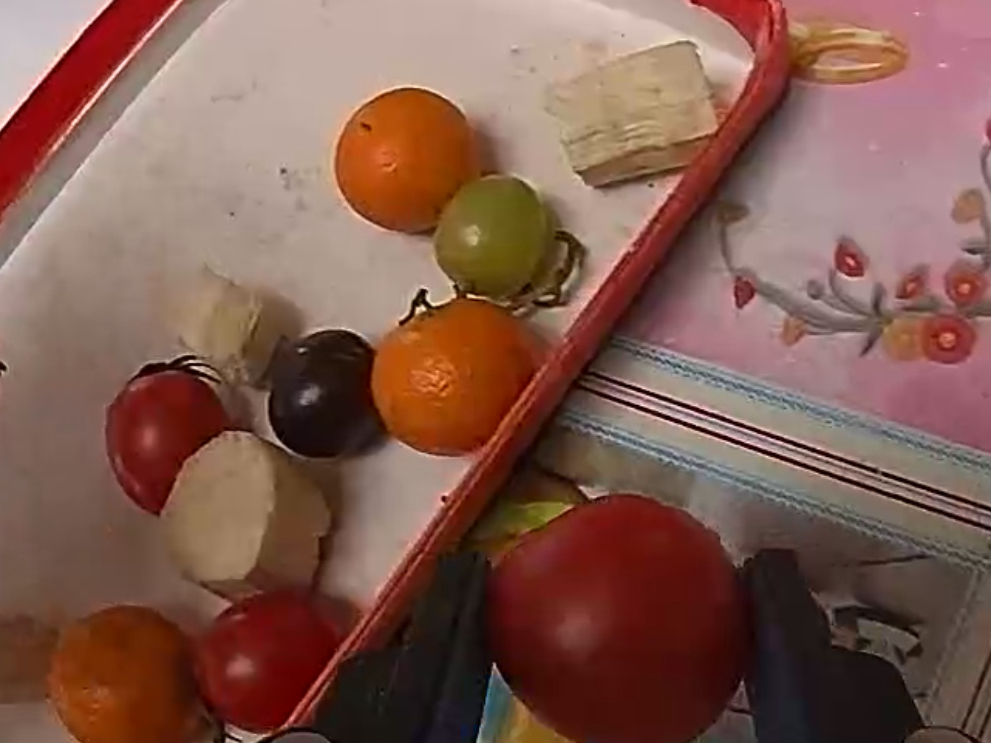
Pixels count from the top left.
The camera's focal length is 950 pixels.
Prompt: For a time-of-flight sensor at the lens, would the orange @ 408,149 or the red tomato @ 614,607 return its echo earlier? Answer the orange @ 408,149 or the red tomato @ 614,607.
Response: the red tomato

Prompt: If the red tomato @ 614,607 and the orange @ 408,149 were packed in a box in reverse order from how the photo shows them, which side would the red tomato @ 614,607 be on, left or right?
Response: left

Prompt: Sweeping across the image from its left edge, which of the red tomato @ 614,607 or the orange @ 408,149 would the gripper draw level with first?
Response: the orange

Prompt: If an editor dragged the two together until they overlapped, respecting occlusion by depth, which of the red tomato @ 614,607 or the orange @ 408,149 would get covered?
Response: the orange

